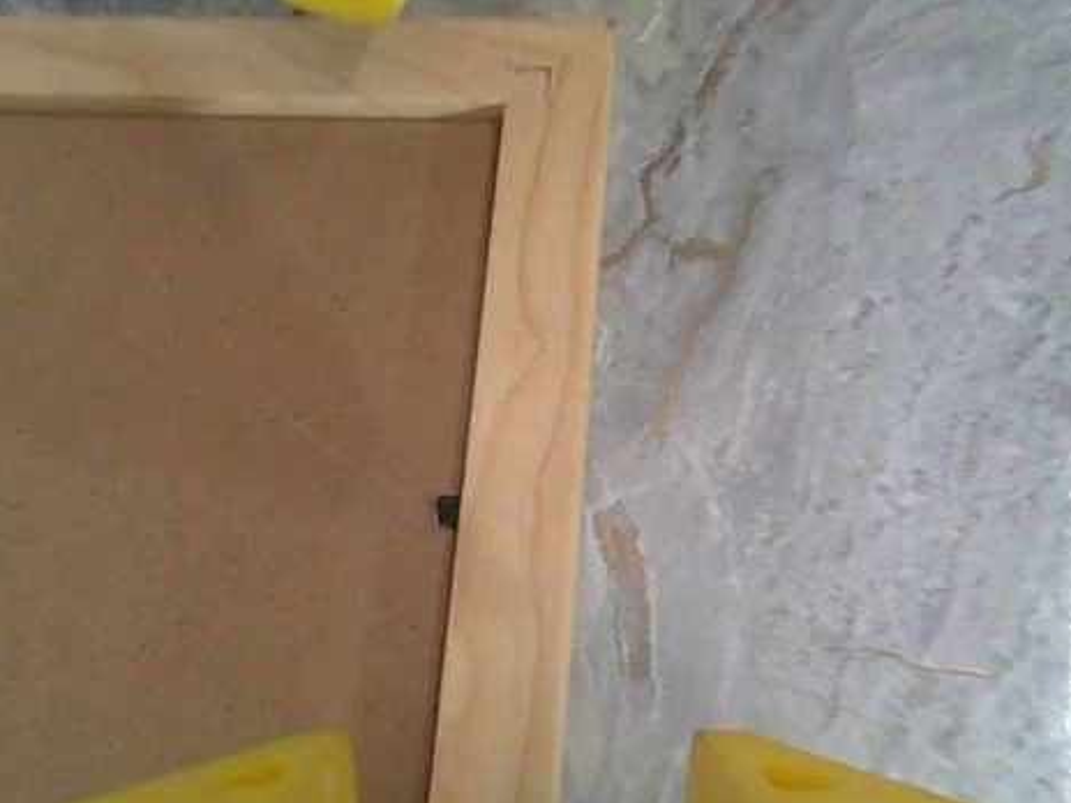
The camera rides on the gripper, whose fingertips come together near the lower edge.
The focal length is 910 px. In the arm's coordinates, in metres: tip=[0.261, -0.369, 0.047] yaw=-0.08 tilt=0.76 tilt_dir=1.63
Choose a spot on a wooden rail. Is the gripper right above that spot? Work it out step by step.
Wooden rail: pixel (532, 349)
Spot straight below the gripper: (538, 773)
Error right in the picture ≈ 0.000 m
Error up in the picture ≈ 0.055 m
Picture right, in the arm's axes = (cos(yaw), sin(yaw)) = (cos(-0.08), sin(-0.08)) = (0.997, -0.080)
Picture up, in the arm's axes = (-sin(yaw), cos(yaw)) = (0.080, 0.997)
Move = error right · picture right + error up · picture up = 0.000 · (0.997, -0.080) + 0.055 · (0.080, 0.997) = (0.004, 0.055) m
New position = tip + move = (0.261, -0.369) + (0.004, 0.055) = (0.265, -0.314) m
Length of the move = √(0.004² + 0.055²) = 0.055 m
Lined up (within 0.02 m)? 0.055 ≥ 0.02, so no
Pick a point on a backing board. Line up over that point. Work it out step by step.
Backing board: pixel (107, 418)
Spot straight below the gripper: (538, 773)
Error right in the picture ≈ -0.065 m
Error up in the picture ≈ 0.049 m
Picture right, in the arm's axes = (cos(yaw), sin(yaw)) = (cos(-0.08), sin(-0.08)) = (0.997, -0.080)
Picture up, in the arm's axes = (-sin(yaw), cos(yaw)) = (0.080, 0.997)
Move = error right · picture right + error up · picture up = -0.065 · (0.997, -0.080) + 0.049 · (0.080, 0.997) = (-0.061, 0.054) m
New position = tip + move = (0.261, -0.369) + (-0.061, 0.054) = (0.200, -0.315) m
Length of the move = √((-0.061)² + 0.054²) = 0.081 m
Lined up before the move (within 0.02 m)? 0.081 ≥ 0.02, so no
